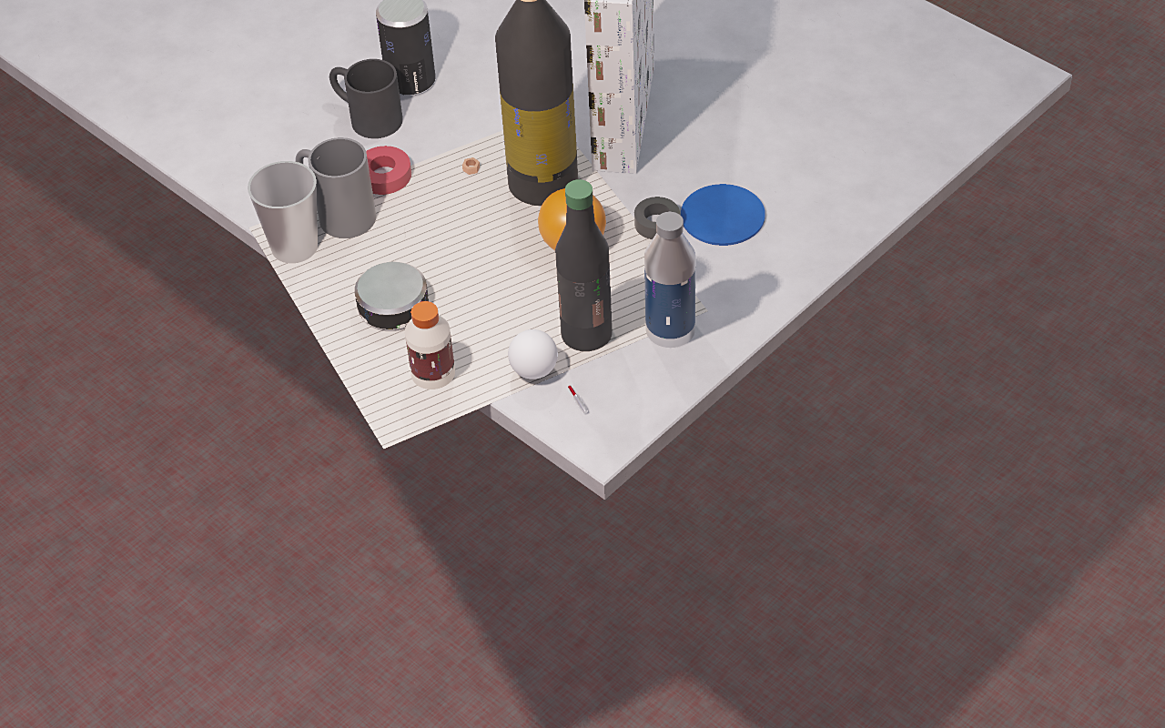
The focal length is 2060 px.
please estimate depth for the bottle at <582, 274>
2.29 m.
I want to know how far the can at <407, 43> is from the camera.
2.62 m.
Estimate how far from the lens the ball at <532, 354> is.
2.32 m.
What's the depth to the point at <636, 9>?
2.43 m.
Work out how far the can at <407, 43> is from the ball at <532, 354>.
0.53 m.
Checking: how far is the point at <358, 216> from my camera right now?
2.50 m.
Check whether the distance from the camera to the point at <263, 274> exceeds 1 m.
Yes.
